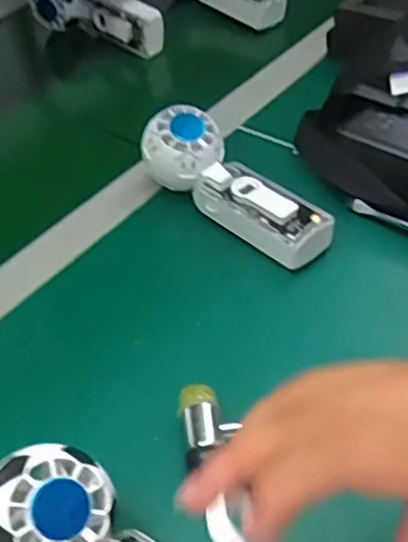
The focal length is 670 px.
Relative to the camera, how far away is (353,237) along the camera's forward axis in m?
0.509

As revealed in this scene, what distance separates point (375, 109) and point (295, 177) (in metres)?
0.088

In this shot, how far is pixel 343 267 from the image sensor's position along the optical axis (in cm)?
50.3

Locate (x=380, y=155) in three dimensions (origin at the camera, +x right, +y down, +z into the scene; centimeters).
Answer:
(13.1, -8.5, 50.9)

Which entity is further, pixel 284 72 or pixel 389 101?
pixel 284 72

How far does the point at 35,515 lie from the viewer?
29.1 cm

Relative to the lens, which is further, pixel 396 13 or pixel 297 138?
pixel 396 13

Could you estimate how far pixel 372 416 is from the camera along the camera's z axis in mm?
216

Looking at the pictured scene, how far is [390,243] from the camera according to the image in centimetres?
50.4

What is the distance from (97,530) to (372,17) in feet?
1.806

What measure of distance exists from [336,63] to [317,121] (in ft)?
0.519

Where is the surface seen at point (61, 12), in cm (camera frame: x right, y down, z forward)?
(-15.7, -28.3, 77.1)

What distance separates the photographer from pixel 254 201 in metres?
0.498

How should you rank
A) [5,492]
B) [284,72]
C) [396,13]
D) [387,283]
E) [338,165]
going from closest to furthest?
[5,492], [387,283], [338,165], [396,13], [284,72]

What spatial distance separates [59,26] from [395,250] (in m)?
0.489

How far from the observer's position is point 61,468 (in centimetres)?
30.6

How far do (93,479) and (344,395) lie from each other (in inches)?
5.57

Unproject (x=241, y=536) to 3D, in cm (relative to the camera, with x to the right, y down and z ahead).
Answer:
(1.3, 9.1, 22.0)

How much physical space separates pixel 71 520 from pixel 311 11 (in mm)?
881

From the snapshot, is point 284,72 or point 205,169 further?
point 284,72

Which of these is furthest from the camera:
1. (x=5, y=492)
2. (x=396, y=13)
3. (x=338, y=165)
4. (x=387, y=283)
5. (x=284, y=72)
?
(x=284, y=72)

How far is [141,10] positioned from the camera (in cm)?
72.2

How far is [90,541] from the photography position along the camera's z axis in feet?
0.972
